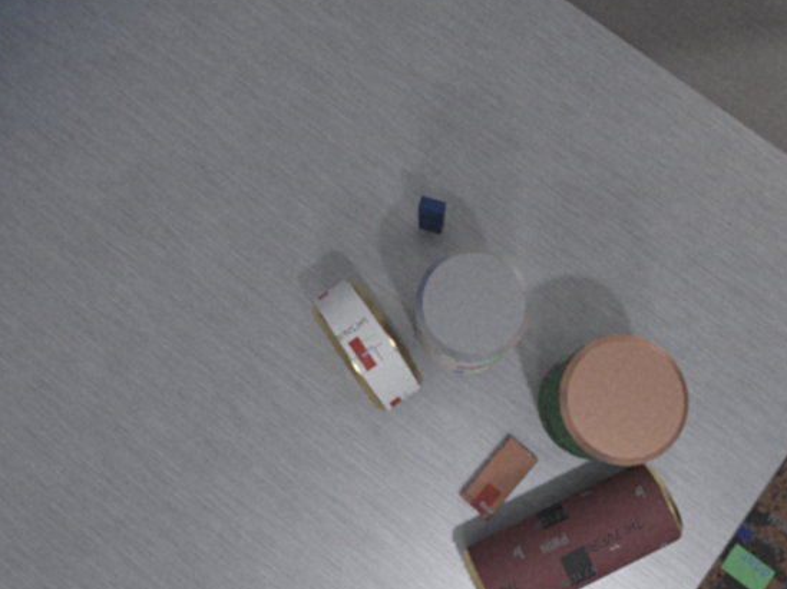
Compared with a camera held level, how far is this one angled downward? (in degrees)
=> 82
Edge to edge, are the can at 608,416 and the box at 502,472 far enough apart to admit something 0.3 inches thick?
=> Yes
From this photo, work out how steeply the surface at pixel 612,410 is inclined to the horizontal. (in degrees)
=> 0
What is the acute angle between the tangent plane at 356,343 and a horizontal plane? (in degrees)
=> 0
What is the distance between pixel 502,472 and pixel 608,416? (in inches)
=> 4.7
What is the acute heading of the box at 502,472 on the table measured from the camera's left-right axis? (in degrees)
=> 48
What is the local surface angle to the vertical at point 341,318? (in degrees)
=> 65
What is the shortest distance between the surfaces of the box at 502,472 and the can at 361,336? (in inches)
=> 2.8
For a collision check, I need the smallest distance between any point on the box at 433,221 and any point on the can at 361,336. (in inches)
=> 2.4
